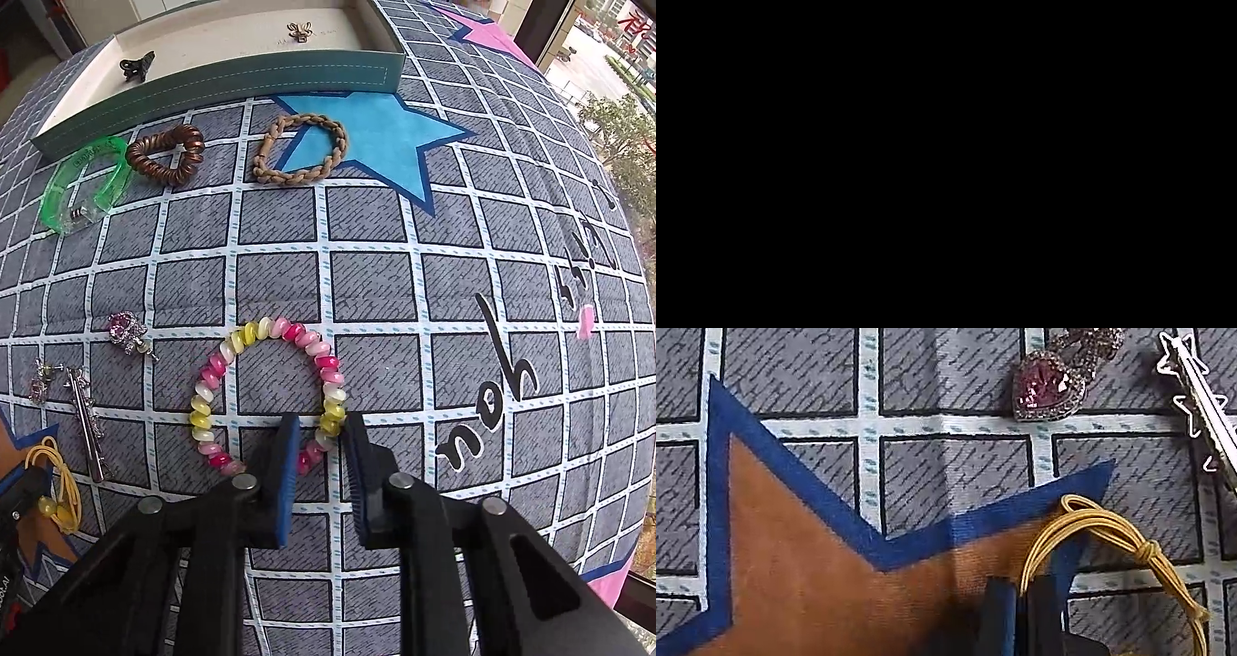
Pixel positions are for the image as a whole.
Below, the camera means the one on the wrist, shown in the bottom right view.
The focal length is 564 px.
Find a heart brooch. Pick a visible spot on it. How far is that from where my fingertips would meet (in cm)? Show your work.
Where the fingertips would meet: pixel (1022, 594), depth ~ 13.1 cm
Heart brooch: pixel (1049, 385), depth ~ 13.5 cm
Forward = object depth - fingertip depth = 13.5 - 13.1 = 0.4 cm
Right of the fingertips ~ 0.7 cm
Down from the fingertips ~ -5.0 cm
Total distance = sqrt(forward**2 + right**2 + down**2) = sqrt(0.4**2 + 0.7**2 + (-5.0)**2) = 5.1 cm
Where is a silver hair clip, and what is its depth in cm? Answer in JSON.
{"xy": [1226, 452], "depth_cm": 13.6}
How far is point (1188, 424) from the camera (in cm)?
14.1
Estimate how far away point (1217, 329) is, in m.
0.152
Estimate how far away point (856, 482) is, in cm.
13.1
